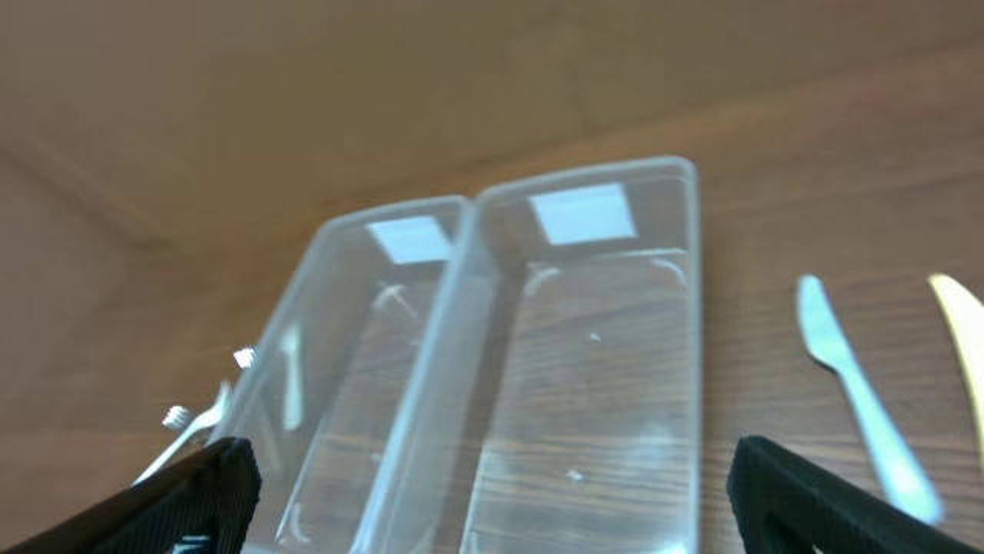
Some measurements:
Query: To put the yellow plastic knife at [961, 307] dead centre, is aiming the camera a bit more to the right the correct fix?
Result: yes
Query: With y pointing up, when moving the mouse from the white plastic knife at [907, 485] to the yellow plastic knife at [961, 307], is the vertical offset negative or positive?
Result: positive
Query: Turning the picture 90 degrees anticlockwise into portrait, which half would hold the yellow plastic knife at [961, 307], the bottom or top?
Result: top
Query: If I draw an arrow from the white plastic knife at [907, 485] to the gripper, does it point left or right?
Result: left
